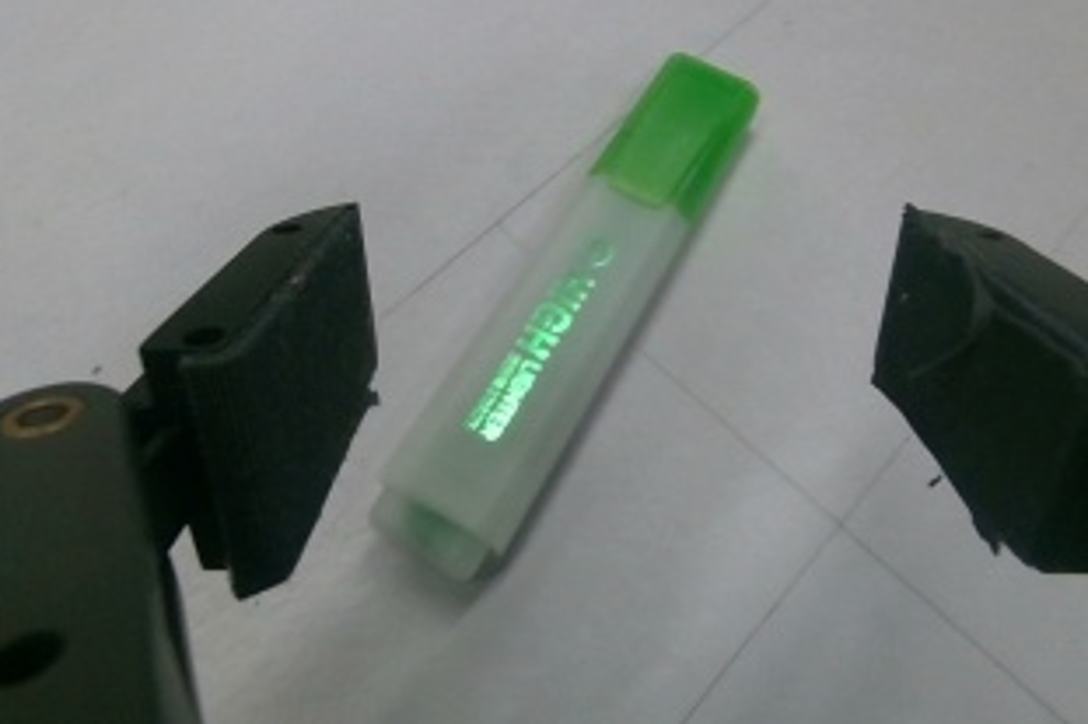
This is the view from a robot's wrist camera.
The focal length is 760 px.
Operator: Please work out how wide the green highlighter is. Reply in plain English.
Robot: The real-world width of the green highlighter is close to 23 millimetres.
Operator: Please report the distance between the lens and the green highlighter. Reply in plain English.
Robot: The camera is separated from the green highlighter by 140 millimetres.
